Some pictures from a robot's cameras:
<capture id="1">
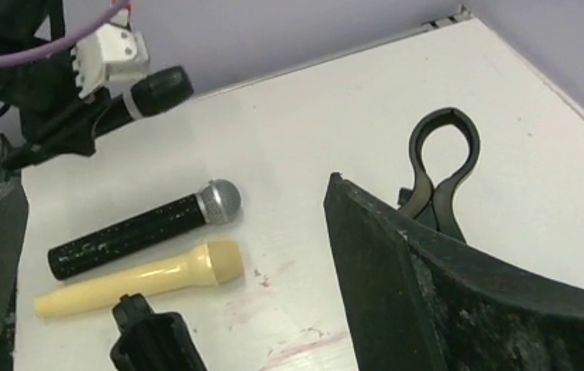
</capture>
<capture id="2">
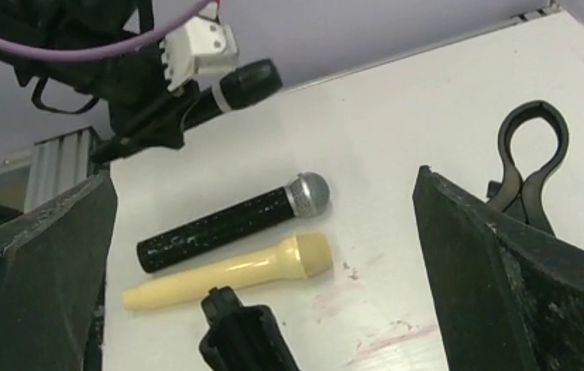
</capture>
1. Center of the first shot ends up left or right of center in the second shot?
right
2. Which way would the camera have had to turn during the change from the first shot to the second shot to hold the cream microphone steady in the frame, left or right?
right
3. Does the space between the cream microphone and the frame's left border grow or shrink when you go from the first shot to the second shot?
grow
